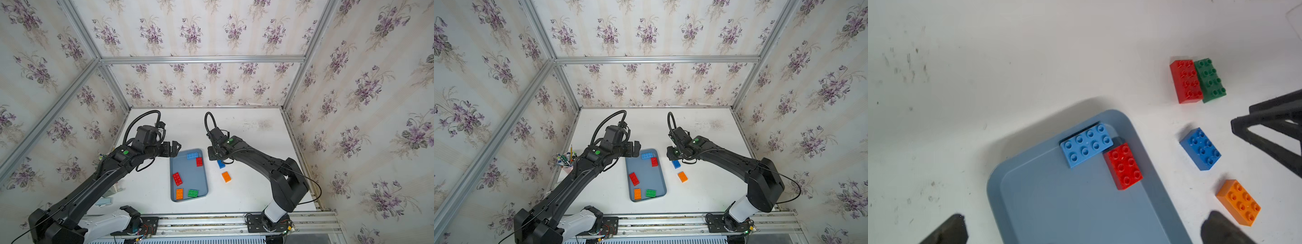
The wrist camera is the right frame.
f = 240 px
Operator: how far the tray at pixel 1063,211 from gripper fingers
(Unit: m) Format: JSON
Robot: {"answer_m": 0.227}
